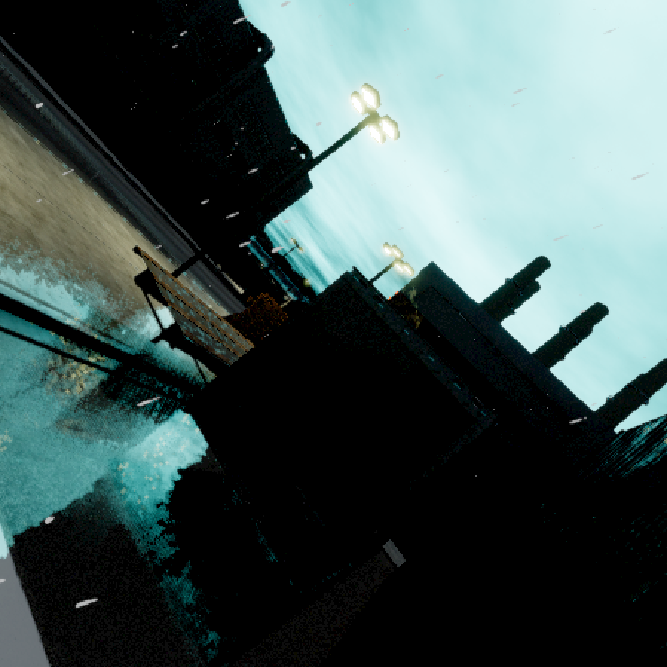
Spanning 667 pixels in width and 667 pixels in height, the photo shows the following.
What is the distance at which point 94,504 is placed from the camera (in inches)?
205

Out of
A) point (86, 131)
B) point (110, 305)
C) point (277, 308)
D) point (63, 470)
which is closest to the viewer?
point (63, 470)

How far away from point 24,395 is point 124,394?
2.51 metres

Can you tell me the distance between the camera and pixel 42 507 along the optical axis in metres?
4.49

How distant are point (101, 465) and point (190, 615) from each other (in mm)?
2068

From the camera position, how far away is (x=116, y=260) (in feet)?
42.4

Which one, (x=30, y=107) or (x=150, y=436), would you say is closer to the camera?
(x=150, y=436)

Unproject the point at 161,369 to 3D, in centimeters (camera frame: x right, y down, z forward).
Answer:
(-359, 72, 962)

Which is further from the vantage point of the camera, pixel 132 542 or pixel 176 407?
pixel 176 407

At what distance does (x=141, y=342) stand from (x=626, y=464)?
9.87 metres

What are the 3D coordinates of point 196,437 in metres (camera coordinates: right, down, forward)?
(-2.83, 2.11, 9.60)

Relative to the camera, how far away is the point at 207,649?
5.23 metres

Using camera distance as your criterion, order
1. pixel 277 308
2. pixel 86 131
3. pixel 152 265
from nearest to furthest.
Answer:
pixel 152 265 → pixel 277 308 → pixel 86 131

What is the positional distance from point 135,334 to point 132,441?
11.2 ft

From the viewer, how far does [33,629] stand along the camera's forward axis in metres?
3.53

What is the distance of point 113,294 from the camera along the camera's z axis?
1041 cm

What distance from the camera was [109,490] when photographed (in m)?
5.64

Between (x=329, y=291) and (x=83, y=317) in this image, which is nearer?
(x=329, y=291)

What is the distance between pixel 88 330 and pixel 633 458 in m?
10.2

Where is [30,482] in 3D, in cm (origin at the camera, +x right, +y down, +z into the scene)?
(-301, 146, 457)

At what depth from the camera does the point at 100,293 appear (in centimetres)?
965

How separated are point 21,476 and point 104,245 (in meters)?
9.84

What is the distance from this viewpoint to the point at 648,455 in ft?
28.3
